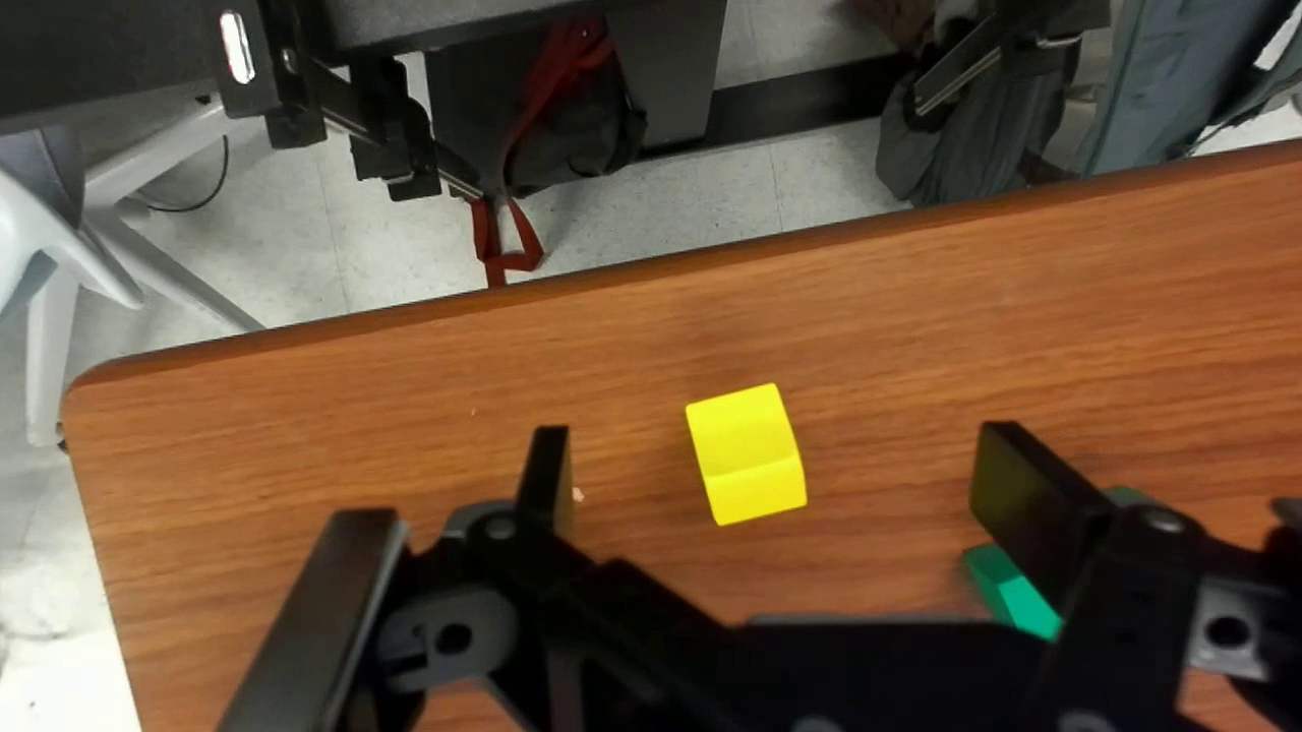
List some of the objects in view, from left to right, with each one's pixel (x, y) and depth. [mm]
1. white chair: [61, 231]; 676 mm
2. black bag: [529, 112]; 753 mm
3. red strap: [568, 48]; 725 mm
4. yellow block: [750, 464]; 214 mm
5. gray backpack: [1146, 86]; 686 mm

